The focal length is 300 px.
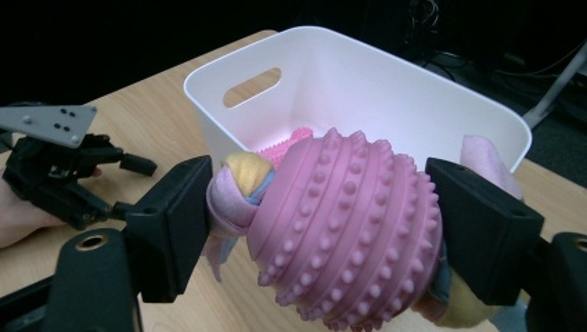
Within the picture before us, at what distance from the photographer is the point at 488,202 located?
68 millimetres

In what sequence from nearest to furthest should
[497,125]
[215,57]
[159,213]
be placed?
[159,213] < [497,125] < [215,57]

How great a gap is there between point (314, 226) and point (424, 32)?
1928 mm

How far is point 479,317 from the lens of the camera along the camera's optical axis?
76 mm

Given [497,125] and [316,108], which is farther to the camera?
[316,108]

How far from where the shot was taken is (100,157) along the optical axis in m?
0.341

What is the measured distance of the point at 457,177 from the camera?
0.259 ft

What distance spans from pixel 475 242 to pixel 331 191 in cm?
3.6

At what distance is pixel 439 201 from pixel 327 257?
0.124 feet

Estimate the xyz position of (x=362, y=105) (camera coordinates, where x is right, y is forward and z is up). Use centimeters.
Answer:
(8.1, 35.4, 7.0)

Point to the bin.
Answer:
(229, 121)

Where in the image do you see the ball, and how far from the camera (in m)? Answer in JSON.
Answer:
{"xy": [349, 228], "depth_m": 0.069}

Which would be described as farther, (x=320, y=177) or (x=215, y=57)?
(x=215, y=57)

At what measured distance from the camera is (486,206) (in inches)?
2.66

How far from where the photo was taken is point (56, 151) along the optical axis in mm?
281

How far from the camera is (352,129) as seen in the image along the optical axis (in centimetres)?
38.2

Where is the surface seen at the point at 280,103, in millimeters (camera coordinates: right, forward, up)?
(-16, 389, 81)

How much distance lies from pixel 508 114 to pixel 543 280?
22.5cm

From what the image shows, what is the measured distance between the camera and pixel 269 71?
1.802ft
